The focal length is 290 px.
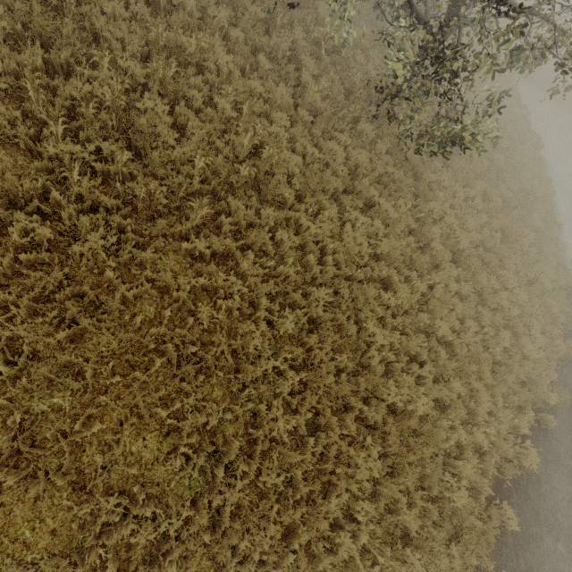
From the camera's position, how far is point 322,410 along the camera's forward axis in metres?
5.41

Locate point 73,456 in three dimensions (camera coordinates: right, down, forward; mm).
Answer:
(-2598, 2084, 3500)

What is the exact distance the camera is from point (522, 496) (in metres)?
7.49

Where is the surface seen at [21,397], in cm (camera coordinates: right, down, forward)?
(-326, 137, 353)

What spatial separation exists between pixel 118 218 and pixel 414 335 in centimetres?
669

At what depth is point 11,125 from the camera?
4348 millimetres

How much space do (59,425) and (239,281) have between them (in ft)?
9.73

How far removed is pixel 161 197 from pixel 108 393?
10.1ft

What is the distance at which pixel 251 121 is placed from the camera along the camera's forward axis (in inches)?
273

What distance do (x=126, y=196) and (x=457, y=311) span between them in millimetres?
8697

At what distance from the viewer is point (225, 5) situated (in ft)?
25.3

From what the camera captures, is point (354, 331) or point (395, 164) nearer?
point (354, 331)

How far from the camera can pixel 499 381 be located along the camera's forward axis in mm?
8141

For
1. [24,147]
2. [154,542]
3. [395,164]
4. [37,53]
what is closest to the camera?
[154,542]

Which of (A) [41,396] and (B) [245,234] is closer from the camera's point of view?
(A) [41,396]

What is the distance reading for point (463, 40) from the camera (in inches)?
790

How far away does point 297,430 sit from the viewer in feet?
16.6

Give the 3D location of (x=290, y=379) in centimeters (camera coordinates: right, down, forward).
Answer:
(7, 160, 491)

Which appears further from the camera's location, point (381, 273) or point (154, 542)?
point (381, 273)

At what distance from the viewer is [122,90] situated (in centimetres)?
500

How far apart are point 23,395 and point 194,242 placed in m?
3.04

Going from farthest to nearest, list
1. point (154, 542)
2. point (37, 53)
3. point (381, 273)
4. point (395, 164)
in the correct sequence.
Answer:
1. point (395, 164)
2. point (381, 273)
3. point (37, 53)
4. point (154, 542)

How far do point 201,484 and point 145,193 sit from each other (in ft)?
14.9
